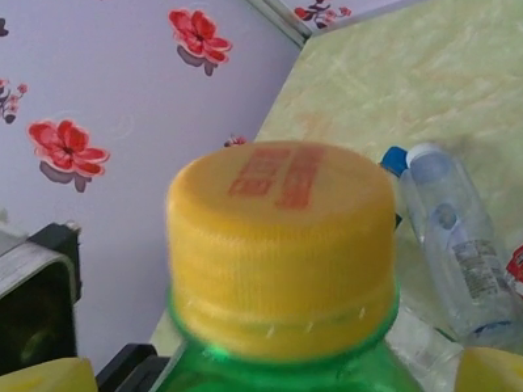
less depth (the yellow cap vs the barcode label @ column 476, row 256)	The yellow cap
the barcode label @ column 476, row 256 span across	1.0in
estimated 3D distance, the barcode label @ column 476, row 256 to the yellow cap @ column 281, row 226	11.9in
